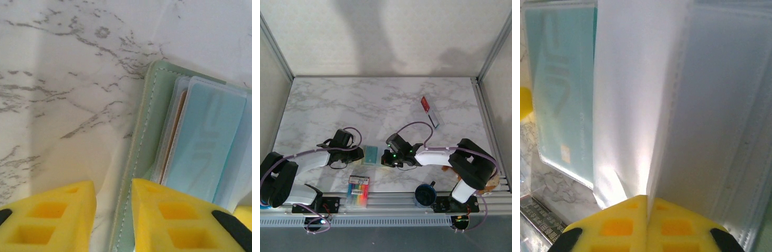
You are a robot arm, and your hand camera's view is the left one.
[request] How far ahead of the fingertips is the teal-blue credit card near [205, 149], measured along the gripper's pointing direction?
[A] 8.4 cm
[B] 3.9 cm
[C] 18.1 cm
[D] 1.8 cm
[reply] D
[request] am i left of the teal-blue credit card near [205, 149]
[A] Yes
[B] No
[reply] A
